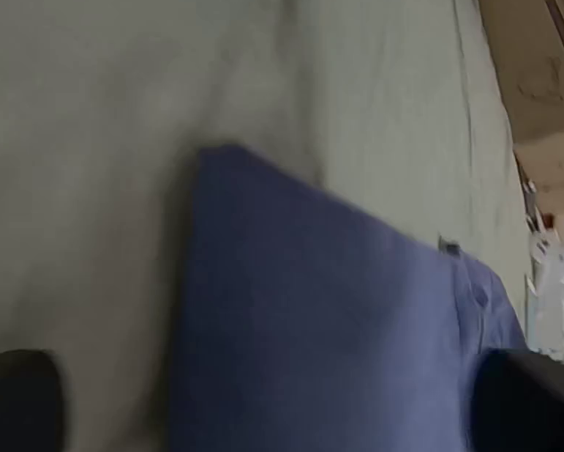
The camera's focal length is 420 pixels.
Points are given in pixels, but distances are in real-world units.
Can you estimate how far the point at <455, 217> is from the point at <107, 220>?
12.7 in
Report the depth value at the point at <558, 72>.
31.5 in
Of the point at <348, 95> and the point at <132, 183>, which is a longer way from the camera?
the point at <348, 95>
